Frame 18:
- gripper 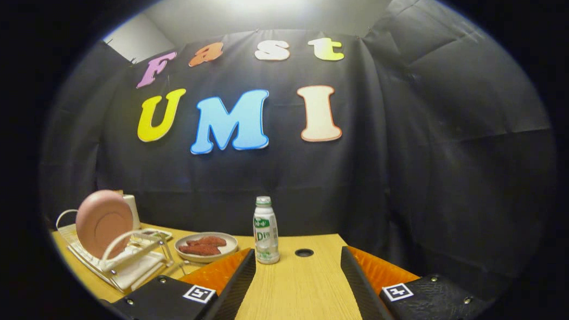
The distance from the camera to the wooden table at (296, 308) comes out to 20 cm.
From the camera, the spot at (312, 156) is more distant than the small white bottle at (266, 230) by 29 cm.
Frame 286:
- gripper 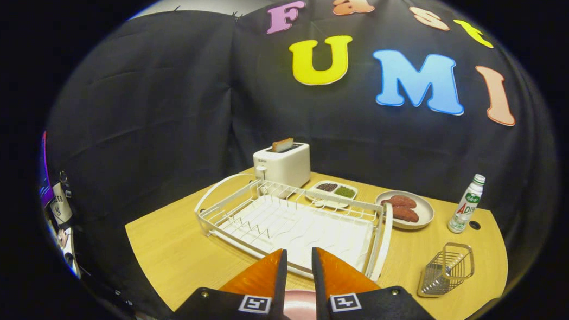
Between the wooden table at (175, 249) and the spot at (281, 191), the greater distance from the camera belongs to the spot at (281, 191).
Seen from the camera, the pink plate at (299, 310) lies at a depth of 18 cm.
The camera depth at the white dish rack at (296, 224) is 44 cm.
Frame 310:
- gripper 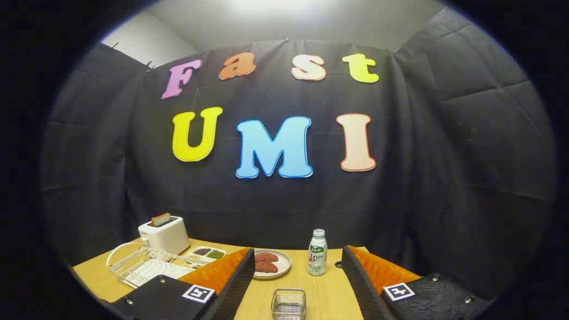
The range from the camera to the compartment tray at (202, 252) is 61 cm.
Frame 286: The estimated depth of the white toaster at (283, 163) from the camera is 55 cm.
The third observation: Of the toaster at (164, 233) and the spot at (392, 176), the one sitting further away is the spot at (392, 176).
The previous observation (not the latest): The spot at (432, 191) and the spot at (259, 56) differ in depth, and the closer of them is the spot at (432, 191).
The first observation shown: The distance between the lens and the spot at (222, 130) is 71 cm.
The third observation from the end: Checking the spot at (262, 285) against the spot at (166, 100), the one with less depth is the spot at (262, 285).
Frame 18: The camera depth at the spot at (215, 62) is 79 cm.
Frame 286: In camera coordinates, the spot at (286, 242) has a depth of 37 cm.
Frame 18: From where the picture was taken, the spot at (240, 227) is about 64 cm away.
